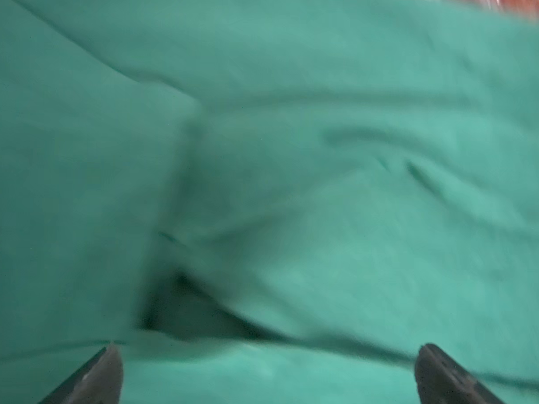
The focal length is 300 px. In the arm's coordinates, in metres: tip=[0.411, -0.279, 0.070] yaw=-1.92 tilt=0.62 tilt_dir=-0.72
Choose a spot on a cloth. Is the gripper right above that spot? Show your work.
Cloth: at (264, 173)
Where the gripper would land: (238, 315)
Offset right in the image ≈ 0.012 m
Offset up in the image ≈ 0.066 m
Image right, in the arm's axes = (cos(yaw), sin(yaw)) = (cos(-1.92), sin(-1.92)) = (-0.342, -0.940)
Image up, in the arm's axes = (-sin(yaw), cos(yaw)) = (0.940, -0.342)
Move = offset right × image right + offset up × image up = 0.012 × (-0.342, -0.940) + 0.066 × (0.940, -0.342) = (0.058, -0.034) m
New position = tip + move = (0.411, -0.279) + (0.058, -0.034) = (0.469, -0.313) m
Length of the move = √(0.058² + (-0.034)²) = 0.067 m
Lined up (within 0.02 m)? 0.067 ≥ 0.02, so no
